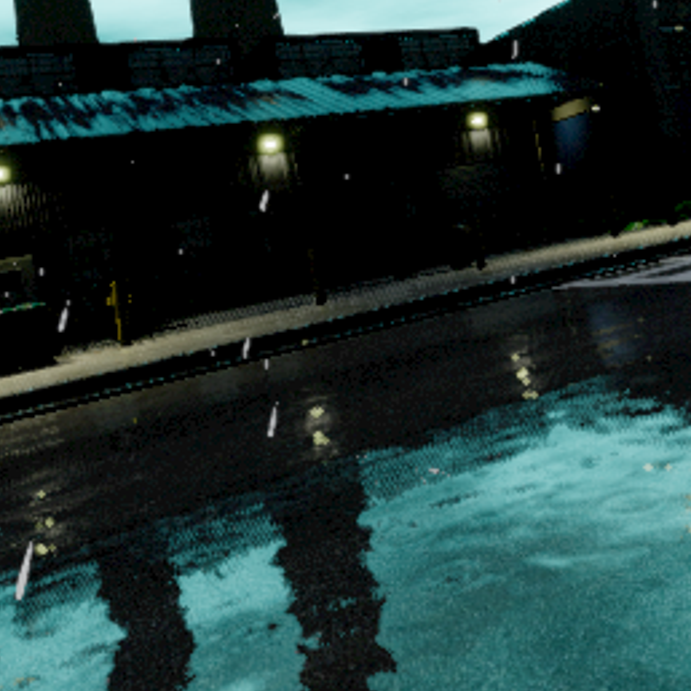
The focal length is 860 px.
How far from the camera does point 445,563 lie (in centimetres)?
366

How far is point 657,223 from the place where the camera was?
2757 centimetres

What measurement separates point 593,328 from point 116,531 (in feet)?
17.5

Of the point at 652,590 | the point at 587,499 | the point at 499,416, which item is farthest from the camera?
the point at 499,416

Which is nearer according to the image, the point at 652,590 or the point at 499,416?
the point at 652,590

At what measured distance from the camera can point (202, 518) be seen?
521cm

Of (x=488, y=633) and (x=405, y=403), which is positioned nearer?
(x=488, y=633)

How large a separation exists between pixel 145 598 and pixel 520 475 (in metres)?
1.80

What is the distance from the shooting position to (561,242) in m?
29.1

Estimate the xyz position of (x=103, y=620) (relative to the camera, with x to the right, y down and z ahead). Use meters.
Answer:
(-0.92, 1.05, 4.04)

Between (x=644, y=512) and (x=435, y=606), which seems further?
(x=644, y=512)

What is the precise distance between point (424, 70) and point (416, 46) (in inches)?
165

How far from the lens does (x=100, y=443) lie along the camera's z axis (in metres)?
8.50

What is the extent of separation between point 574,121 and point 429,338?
28695 mm

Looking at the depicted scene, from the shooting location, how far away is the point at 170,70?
34945 mm

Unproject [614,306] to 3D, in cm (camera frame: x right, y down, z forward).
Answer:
(331, -48, 1022)

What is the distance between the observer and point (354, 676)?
2974 millimetres

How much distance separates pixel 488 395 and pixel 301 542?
2.72m

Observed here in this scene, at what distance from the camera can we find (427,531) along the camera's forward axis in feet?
13.4

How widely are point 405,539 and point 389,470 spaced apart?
1.21m

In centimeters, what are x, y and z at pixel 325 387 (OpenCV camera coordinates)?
(-12, 33, 889)

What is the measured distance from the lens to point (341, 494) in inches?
197

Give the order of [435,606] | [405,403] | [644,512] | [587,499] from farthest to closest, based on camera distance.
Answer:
1. [405,403]
2. [587,499]
3. [644,512]
4. [435,606]
